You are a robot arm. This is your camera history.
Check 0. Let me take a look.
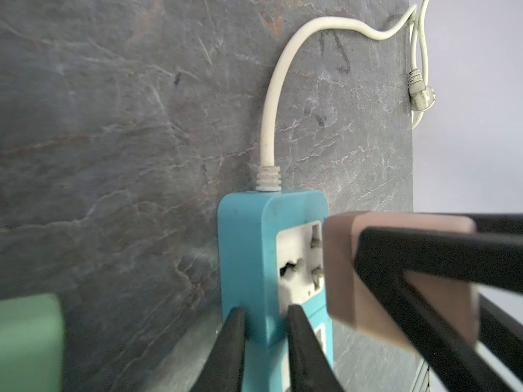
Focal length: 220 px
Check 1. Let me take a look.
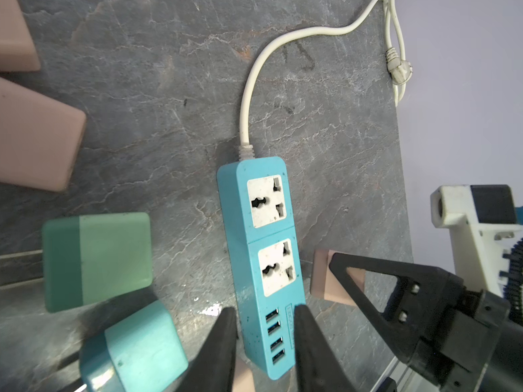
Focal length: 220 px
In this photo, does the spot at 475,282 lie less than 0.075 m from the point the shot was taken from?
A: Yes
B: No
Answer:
B
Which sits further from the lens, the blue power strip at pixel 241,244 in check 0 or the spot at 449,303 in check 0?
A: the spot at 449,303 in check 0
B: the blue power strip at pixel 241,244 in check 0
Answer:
B
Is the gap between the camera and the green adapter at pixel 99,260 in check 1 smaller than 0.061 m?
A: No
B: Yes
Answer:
A
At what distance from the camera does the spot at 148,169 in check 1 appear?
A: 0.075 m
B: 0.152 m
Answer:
B
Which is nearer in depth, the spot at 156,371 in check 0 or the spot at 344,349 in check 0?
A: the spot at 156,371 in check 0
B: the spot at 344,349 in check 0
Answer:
A
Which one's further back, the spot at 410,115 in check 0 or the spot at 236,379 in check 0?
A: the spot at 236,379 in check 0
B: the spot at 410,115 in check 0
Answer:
B
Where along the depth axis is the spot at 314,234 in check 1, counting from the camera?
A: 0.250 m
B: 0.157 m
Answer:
A
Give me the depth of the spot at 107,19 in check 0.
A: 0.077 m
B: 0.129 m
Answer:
A
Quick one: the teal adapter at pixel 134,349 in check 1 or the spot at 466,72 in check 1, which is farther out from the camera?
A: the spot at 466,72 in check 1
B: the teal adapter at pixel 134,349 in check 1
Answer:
A
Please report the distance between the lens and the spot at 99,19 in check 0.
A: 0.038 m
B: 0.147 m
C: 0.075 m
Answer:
C
